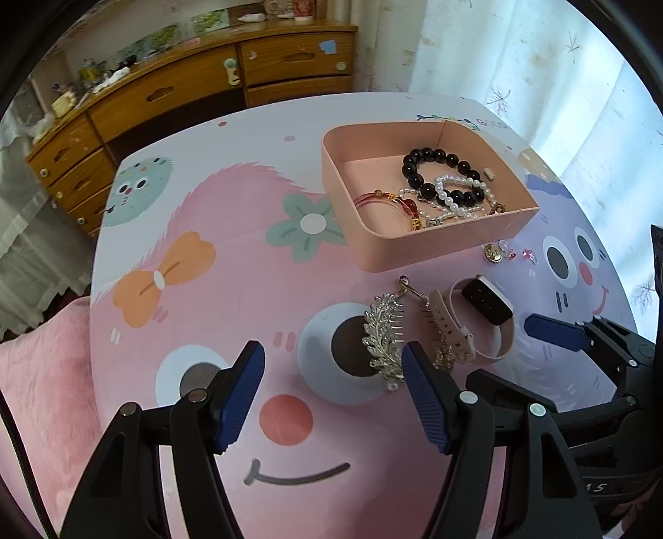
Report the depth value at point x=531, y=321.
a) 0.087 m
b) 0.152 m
b
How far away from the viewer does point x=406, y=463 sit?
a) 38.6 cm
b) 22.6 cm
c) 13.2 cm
c
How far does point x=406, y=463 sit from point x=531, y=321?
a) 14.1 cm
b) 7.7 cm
a
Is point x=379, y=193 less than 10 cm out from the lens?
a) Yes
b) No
b
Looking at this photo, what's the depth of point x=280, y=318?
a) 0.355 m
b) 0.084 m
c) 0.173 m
c
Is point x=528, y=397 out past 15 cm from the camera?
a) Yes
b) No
b
